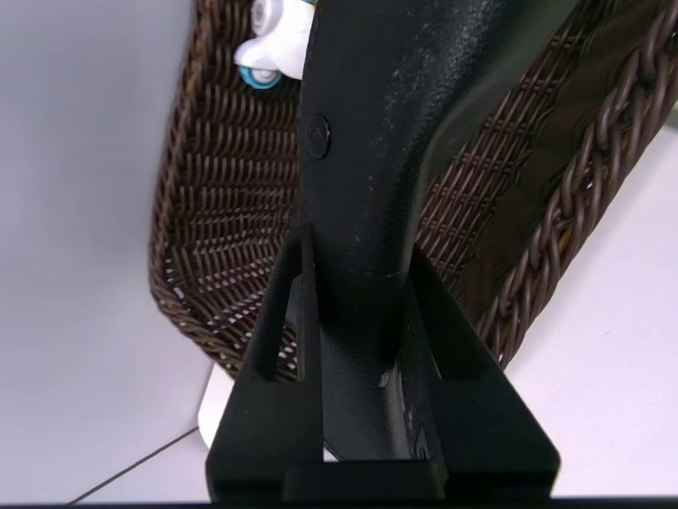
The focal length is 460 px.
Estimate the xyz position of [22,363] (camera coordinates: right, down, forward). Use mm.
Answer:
(-190, 65, 260)

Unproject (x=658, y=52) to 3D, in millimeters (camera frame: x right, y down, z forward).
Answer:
(92, -58, 135)

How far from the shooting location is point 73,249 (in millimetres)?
246

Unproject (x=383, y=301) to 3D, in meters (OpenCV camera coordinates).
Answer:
(0.010, 0.010, 0.101)

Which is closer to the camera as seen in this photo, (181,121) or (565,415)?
(181,121)

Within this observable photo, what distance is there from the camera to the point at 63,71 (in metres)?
0.195

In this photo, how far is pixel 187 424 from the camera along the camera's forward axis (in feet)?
1.493

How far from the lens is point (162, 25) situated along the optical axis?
21.7 centimetres

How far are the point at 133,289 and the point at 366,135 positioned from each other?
0.852 feet

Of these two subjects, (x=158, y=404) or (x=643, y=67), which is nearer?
(x=643, y=67)

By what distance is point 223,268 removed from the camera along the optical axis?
295mm

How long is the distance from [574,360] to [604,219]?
7.8 centimetres

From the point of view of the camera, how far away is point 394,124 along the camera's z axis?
0.266ft

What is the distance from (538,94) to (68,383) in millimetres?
337

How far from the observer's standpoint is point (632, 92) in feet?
0.462

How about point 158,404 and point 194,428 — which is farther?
point 194,428

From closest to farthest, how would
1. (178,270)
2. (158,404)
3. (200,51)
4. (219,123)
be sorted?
(200,51) < (219,123) < (178,270) < (158,404)

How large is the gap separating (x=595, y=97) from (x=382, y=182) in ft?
0.390

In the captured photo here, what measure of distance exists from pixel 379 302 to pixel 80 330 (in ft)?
0.833

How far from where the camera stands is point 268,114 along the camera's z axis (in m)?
0.266

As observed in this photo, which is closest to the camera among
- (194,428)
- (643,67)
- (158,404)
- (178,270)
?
(643,67)

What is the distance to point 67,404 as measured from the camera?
307mm

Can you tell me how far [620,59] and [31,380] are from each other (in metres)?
0.340
